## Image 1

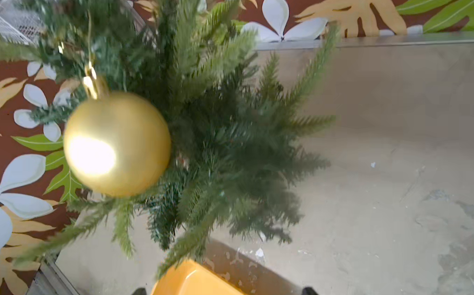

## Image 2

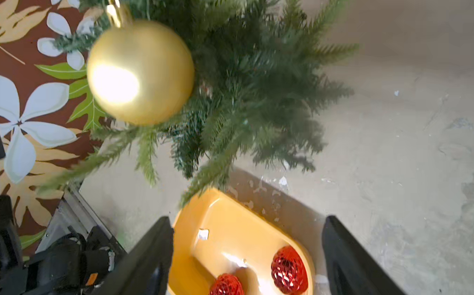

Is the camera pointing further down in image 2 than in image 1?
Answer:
yes
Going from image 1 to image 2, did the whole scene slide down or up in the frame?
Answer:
up
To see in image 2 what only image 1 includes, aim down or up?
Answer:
up
